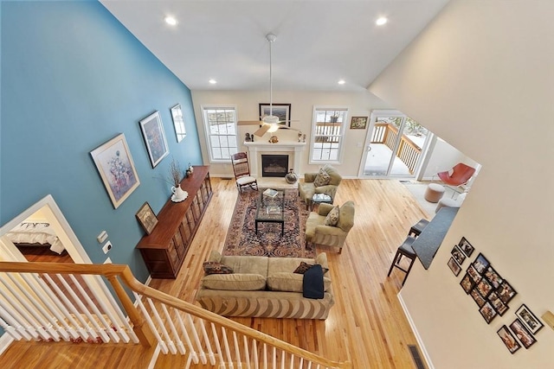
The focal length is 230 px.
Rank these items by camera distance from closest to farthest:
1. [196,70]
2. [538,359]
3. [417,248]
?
[538,359] < [417,248] < [196,70]

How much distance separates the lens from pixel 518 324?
2.00 m

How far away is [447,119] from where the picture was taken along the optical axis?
113 inches

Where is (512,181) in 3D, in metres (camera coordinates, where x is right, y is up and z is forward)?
(2.08, 0.02, 2.05)

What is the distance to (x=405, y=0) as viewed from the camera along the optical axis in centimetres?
295

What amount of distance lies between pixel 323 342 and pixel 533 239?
274 cm

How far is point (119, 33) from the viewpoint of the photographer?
354 centimetres

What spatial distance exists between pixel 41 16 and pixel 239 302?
13.3 ft

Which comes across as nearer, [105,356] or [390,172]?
[105,356]

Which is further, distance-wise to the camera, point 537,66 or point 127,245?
point 127,245

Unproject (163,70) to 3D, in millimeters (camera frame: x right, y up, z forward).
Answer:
(-2369, 2378, 4832)

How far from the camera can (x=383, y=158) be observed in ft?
27.4

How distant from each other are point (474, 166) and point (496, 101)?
211 inches

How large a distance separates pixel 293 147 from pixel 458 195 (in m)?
5.00

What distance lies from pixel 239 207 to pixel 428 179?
19.5 feet

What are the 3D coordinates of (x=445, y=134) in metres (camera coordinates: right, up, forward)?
(2.10, 0.63, 2.90)

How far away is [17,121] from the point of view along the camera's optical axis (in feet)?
7.09

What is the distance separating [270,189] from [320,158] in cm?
222

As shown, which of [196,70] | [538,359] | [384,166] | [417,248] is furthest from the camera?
[384,166]

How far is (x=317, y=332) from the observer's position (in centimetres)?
348

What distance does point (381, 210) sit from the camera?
6125mm

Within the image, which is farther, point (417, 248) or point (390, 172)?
point (390, 172)

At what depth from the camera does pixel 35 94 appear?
233 cm
